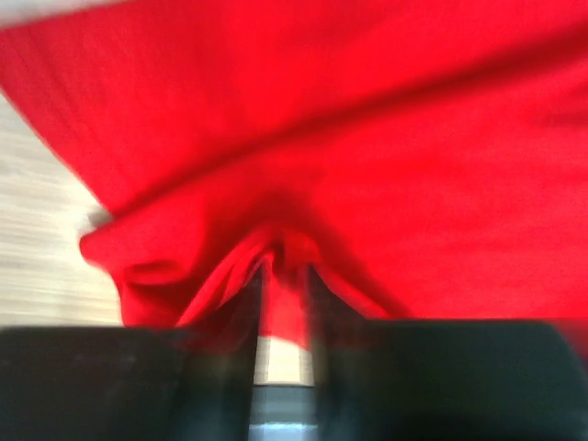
- fingertip-to-red cloth at (395, 144) distance (cm): 6.9
